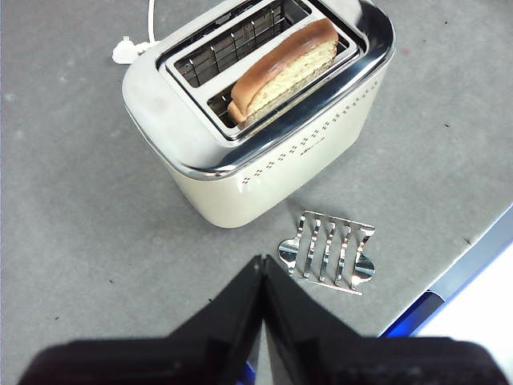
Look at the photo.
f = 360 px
how far away is the toaster from the camera in this shot
Give it in centimeters.
Estimated at 29.4 centimetres.

Give the true size of the bread along its longest axis. Give it in centimeters.
close to 10.6 centimetres

